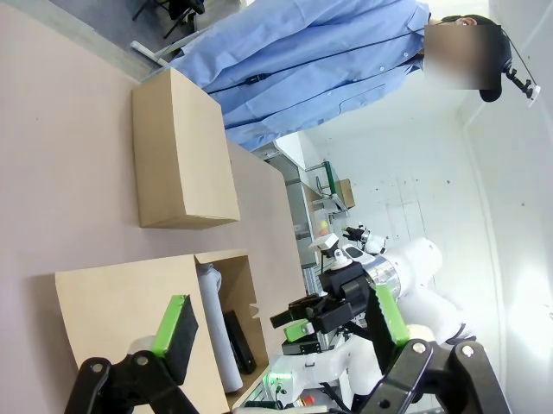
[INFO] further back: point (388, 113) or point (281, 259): Point (388, 113).
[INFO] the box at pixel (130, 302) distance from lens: 0.30 meters.
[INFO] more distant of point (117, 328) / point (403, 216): Point (403, 216).
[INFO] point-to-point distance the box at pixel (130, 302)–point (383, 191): 3.70 meters.
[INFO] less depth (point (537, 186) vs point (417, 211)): Point (537, 186).
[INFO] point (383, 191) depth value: 3.68 meters.
